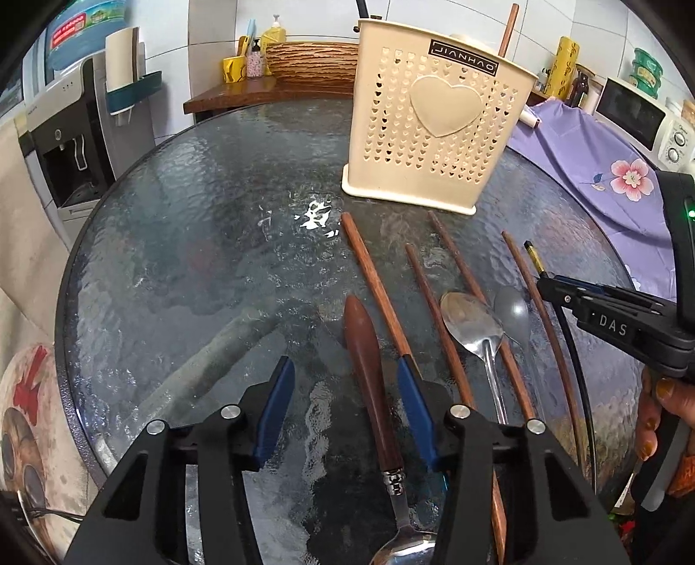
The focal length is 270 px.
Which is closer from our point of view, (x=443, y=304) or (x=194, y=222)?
(x=443, y=304)

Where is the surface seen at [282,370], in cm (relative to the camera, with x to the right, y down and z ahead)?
(-2.8, 3.4, 11.0)

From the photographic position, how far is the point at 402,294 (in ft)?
0.553

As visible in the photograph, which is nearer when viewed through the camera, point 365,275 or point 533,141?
point 365,275

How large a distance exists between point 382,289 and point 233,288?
0.092m

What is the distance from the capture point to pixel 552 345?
0.153 meters

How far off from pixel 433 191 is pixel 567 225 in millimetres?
254

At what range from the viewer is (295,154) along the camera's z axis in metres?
0.276

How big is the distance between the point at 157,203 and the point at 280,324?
0.639 feet

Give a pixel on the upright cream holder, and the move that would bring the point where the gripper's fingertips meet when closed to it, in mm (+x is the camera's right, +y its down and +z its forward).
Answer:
[434,126], offset (67, -162, 38)

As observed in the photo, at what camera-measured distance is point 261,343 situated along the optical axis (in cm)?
13.7

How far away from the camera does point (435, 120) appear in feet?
0.536

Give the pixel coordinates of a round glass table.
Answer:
(195,226)

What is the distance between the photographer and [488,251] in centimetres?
20.8

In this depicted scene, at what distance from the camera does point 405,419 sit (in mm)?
120

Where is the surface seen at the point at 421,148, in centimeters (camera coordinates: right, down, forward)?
(6.0, -11.6, 18.8)

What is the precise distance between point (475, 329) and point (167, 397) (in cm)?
17.6

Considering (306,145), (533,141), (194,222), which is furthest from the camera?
(533,141)

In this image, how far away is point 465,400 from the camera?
0.406 feet
